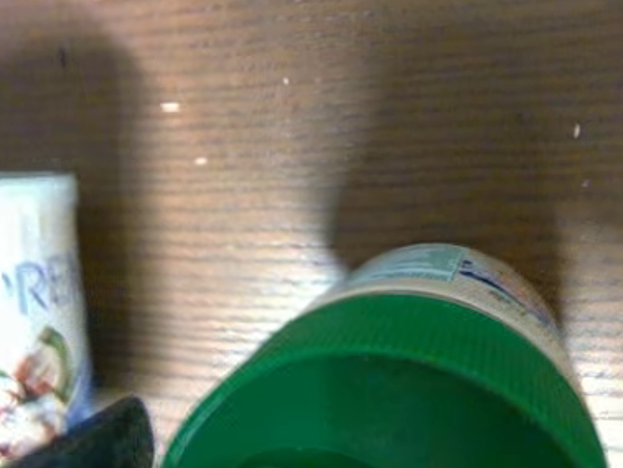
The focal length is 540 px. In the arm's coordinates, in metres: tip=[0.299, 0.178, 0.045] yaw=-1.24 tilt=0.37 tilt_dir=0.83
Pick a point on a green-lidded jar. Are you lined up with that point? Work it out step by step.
Green-lidded jar: pixel (398, 416)
Spot straight below the gripper: (391, 444)
Offset right in the picture ≈ 0.006 m
Offset up in the picture ≈ 0.017 m
Picture right, in the arm's axes = (cos(yaw), sin(yaw)) = (cos(-1.24), sin(-1.24)) = (0.325, -0.946)
Picture up, in the arm's axes = (-sin(yaw), cos(yaw)) = (0.946, 0.325)
Move = offset right * picture right + offset up * picture up = 0.006 * (0.325, -0.946) + 0.017 * (0.946, 0.325) = (0.018, 0.000) m
New position = tip + move = (0.299, 0.178) + (0.018, 0.000) = (0.317, 0.178) m
Length of the move = sqrt(0.018^2 + 0.000^2) = 0.018 m
Lined up (within 0.02 m)? 0.018 < 0.02, so yes
